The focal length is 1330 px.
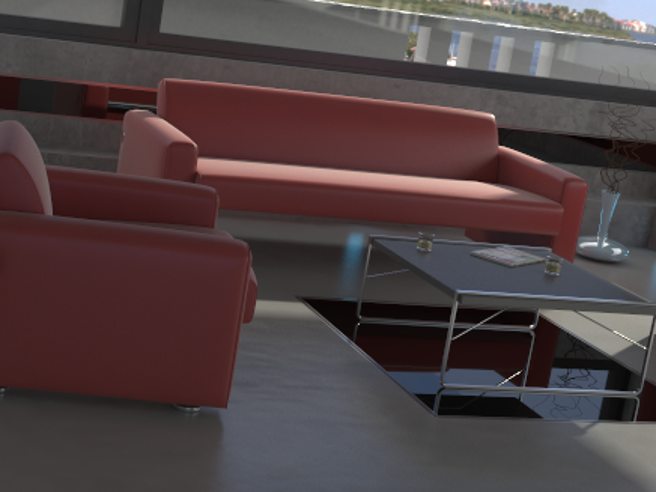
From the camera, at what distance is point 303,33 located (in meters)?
9.01

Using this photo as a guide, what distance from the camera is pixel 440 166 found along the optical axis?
8.47 metres

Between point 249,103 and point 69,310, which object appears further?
point 249,103

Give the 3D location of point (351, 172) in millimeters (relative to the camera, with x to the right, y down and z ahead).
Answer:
(134, -436, 7909)

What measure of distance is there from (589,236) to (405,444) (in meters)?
4.39

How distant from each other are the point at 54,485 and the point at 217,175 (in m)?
3.13

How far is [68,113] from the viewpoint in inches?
331

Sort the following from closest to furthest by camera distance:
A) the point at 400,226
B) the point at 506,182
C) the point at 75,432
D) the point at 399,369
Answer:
the point at 75,432, the point at 399,369, the point at 506,182, the point at 400,226

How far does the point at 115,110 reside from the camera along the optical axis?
8.51 metres

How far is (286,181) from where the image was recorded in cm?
726

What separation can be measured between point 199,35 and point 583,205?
2.69 meters

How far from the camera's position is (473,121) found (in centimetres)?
861

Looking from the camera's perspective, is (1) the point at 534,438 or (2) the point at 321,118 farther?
(2) the point at 321,118

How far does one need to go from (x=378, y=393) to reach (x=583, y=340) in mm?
1776

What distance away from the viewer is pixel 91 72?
8.39 metres

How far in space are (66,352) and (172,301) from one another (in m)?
0.43

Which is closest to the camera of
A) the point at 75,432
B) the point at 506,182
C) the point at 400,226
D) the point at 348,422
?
the point at 75,432

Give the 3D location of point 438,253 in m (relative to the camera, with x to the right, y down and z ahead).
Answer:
(0.53, 0.03, 6.52)

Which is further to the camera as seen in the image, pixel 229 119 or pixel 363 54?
pixel 363 54

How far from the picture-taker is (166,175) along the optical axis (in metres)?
7.06

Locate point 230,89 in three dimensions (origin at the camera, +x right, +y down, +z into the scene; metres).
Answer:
(-0.58, -0.94, 7.99)

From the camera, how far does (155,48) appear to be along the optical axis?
8583 mm

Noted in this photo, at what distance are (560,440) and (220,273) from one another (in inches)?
62.7
